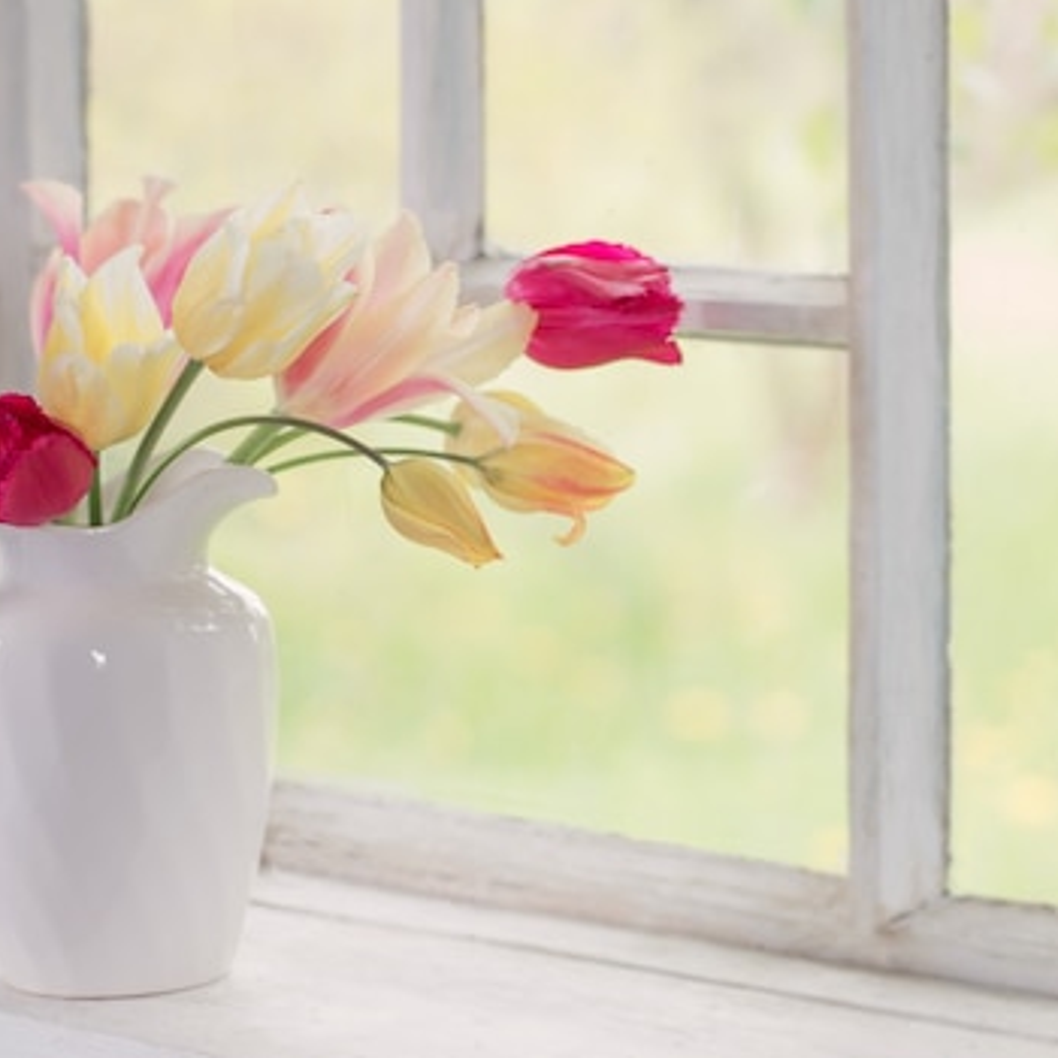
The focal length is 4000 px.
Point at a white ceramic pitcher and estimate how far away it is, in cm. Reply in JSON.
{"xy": [101, 733], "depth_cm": 158.3}
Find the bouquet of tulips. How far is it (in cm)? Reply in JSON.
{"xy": [194, 324], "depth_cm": 155.3}
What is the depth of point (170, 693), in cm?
159.1
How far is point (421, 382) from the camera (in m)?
1.597
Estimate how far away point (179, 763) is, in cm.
159.5
